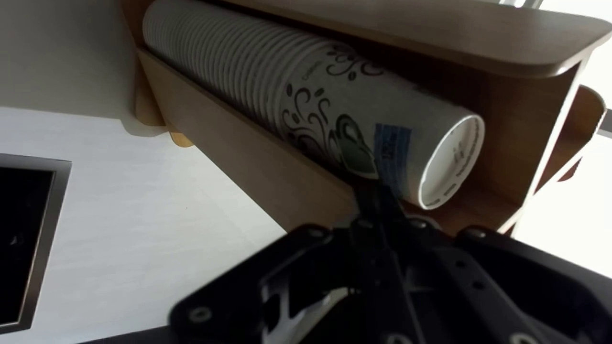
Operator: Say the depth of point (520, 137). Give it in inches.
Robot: About 8.6in
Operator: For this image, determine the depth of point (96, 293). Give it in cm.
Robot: About 58.7cm
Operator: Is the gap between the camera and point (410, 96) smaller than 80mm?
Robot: No
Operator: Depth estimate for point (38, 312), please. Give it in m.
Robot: About 0.537m
